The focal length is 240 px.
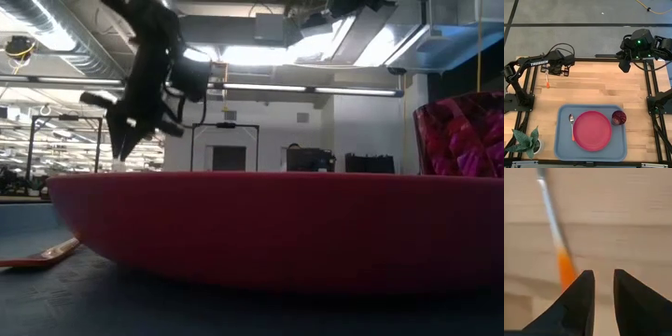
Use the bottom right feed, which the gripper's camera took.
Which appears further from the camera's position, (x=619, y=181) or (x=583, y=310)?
(x=619, y=181)

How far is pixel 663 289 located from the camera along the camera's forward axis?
21.2 cm

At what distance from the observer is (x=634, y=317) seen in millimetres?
74

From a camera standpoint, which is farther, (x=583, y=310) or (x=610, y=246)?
(x=610, y=246)

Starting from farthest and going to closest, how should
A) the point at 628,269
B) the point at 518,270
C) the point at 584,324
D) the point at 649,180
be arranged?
the point at 518,270 → the point at 628,269 → the point at 649,180 → the point at 584,324

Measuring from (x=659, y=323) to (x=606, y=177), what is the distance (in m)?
0.165

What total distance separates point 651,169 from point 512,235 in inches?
5.96

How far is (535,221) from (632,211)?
96 mm

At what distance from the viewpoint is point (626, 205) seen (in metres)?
0.206

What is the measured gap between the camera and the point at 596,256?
226 millimetres

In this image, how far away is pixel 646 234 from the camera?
0.677 ft

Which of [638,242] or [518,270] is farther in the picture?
[518,270]

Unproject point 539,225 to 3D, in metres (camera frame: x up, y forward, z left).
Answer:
(0.027, 0.239, 0.049)

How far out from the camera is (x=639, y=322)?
0.071 metres

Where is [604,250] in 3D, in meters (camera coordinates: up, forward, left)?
(0.002, 0.222, -0.015)

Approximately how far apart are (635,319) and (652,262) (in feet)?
0.469

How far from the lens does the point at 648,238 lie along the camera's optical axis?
0.207m

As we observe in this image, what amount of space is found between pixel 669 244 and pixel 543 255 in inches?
4.70

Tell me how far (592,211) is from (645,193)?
4.8 centimetres

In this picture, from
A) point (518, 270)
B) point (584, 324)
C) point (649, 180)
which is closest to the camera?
point (584, 324)

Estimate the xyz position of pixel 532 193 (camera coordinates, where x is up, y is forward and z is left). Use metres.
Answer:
(0.058, 0.233, 0.055)

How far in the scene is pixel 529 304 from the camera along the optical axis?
0.265 metres

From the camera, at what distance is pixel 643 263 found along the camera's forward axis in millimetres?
213
